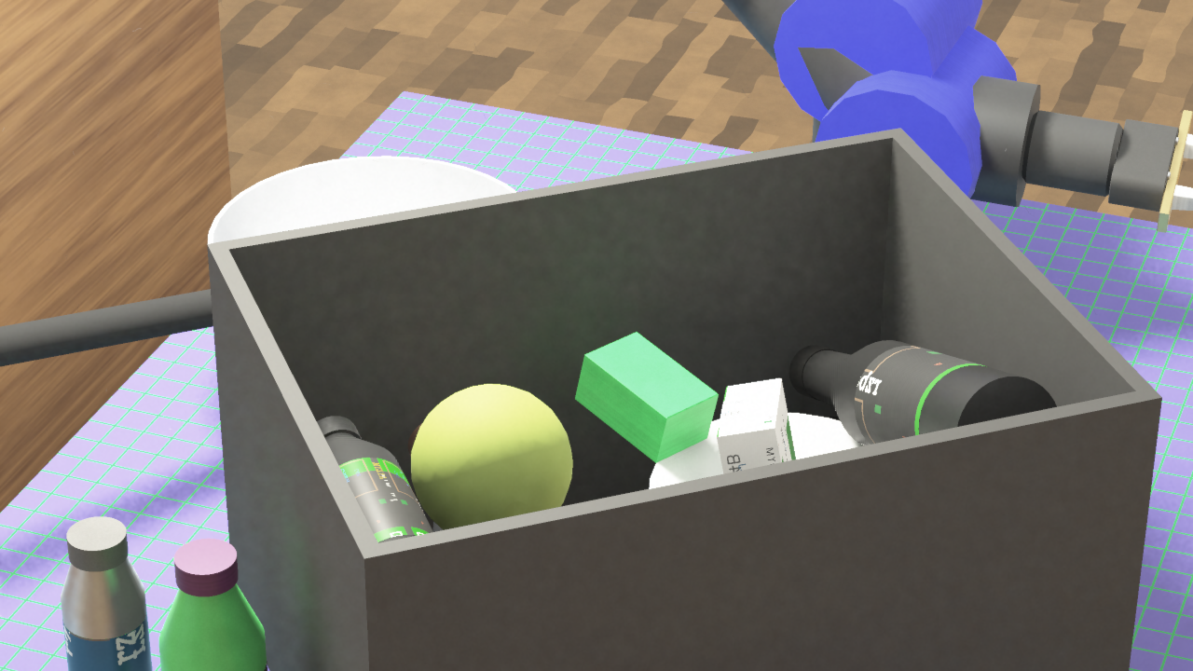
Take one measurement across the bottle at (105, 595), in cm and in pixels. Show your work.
True span ≈ 4.2 cm
Endpoints: (60, 600), (144, 591)
Span in the image = sqrt((144 - 60)^2 + (600 - 591)^2) = 84 px
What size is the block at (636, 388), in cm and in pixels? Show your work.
True span ≈ 7.7 cm
Endpoints: (590, 353), (702, 440)
Span in the image = sqrt((702 - 590)^2 + (440 - 353)^2) = 142 px
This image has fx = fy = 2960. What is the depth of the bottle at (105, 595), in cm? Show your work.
Depth = focal length * true span / span in the image = 2960 * 4.2 / 84 = 148.0 cm
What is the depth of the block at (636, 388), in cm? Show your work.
Depth = focal length * true span / span in the image = 2960 * 7.7 / 142 = 160.5 cm
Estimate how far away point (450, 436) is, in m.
1.441
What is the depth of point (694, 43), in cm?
418.3
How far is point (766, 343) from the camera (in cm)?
170.0
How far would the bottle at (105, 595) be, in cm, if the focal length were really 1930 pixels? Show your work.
Depth = focal length * true span / span in the image = 1930 * 4.2 / 84 = 96.5 cm
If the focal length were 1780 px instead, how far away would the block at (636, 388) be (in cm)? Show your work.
Depth = focal length * true span / span in the image = 1780 * 7.7 / 142 = 96.5 cm
